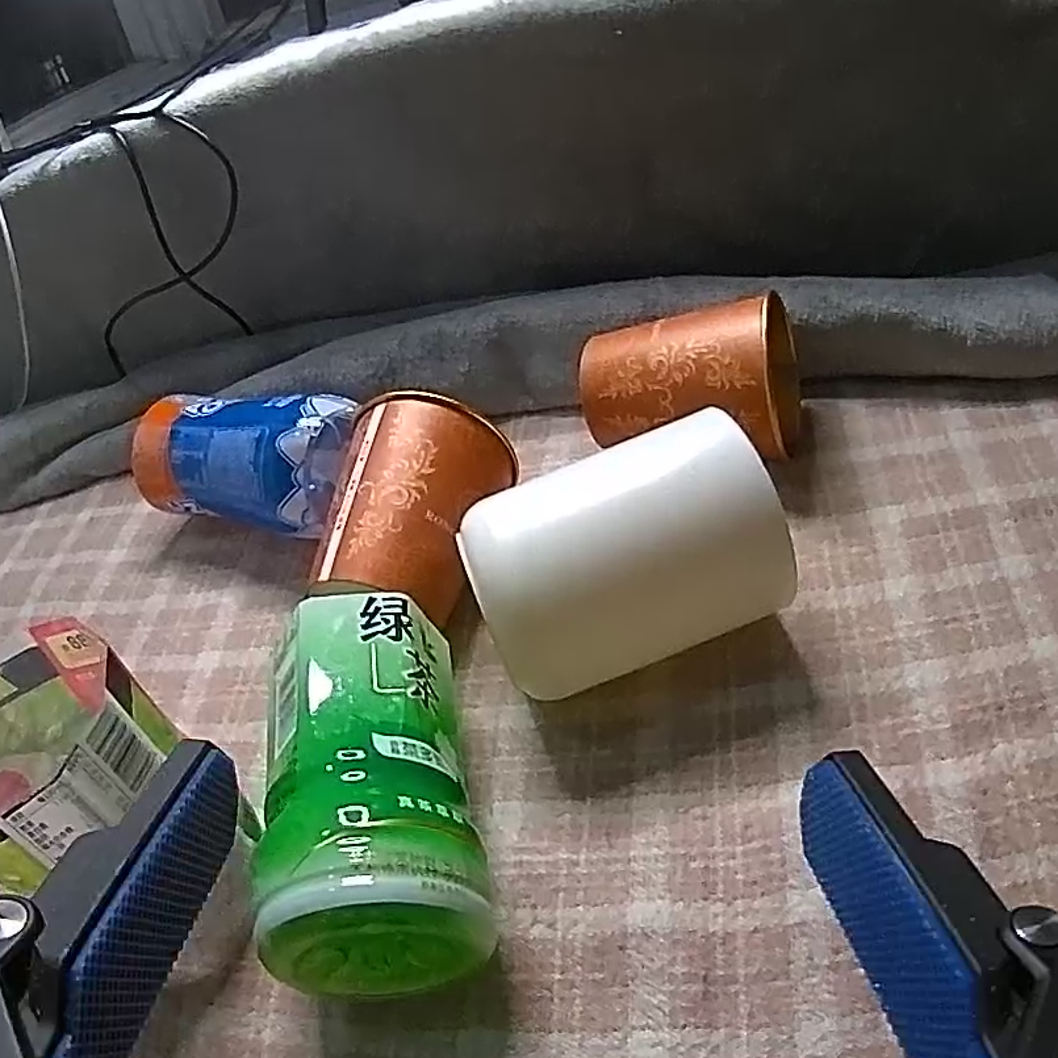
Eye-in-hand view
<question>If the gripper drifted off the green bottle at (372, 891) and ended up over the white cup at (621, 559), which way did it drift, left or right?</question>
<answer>right</answer>
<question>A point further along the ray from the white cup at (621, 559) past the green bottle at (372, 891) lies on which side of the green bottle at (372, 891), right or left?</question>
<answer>left</answer>
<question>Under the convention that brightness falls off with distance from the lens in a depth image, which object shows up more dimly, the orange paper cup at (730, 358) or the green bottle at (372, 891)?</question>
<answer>the orange paper cup</answer>
